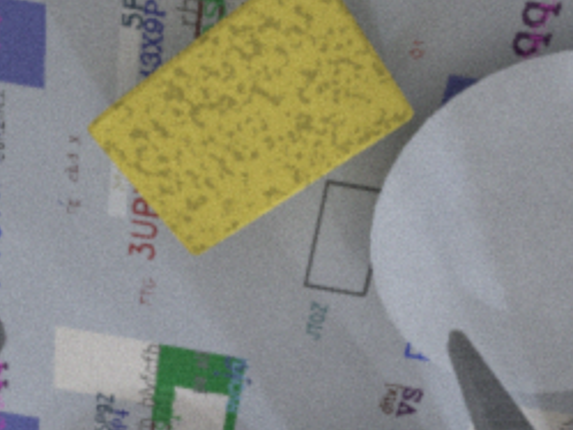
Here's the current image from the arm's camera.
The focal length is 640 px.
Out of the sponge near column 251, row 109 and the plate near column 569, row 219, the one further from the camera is the plate.
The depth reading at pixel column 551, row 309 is 12 inches.
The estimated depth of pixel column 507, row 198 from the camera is 11 inches.
